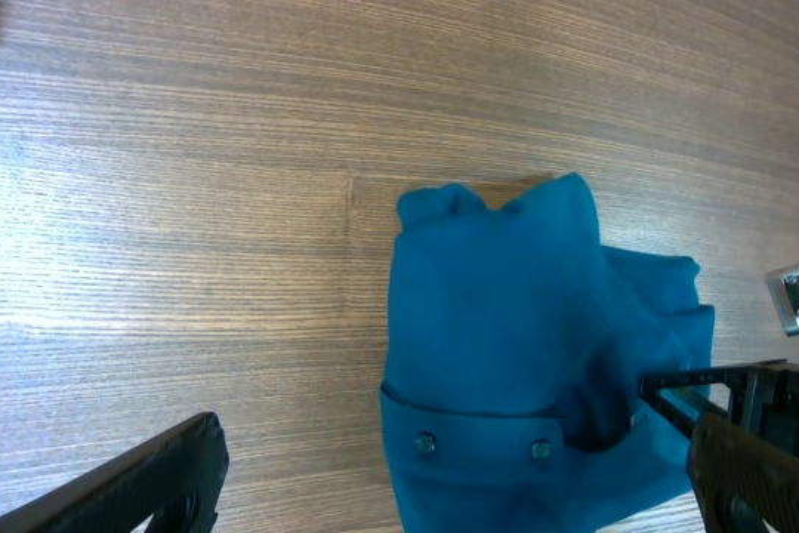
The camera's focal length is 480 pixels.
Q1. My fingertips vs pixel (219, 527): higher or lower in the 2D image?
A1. higher

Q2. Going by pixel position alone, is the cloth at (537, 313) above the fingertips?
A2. yes

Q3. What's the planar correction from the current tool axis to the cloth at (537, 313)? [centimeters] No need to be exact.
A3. right: 5 centimeters; down: 9 centimeters

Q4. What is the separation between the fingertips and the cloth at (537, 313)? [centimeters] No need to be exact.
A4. 21 centimeters

